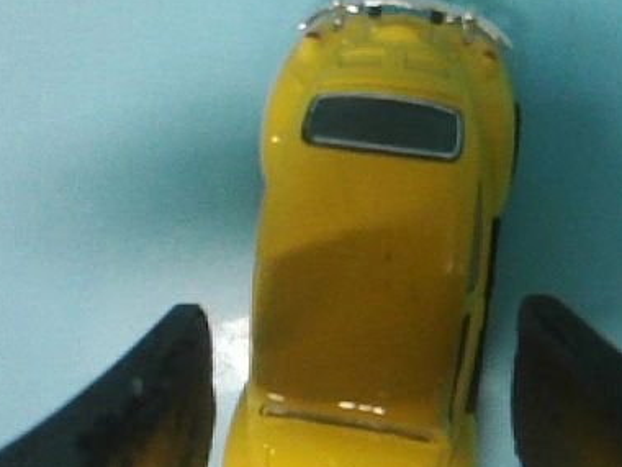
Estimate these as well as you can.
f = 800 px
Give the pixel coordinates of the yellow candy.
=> yellow candy not visible
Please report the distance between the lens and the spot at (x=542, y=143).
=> 15.5cm
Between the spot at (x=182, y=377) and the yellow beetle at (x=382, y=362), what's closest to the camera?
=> the spot at (x=182, y=377)
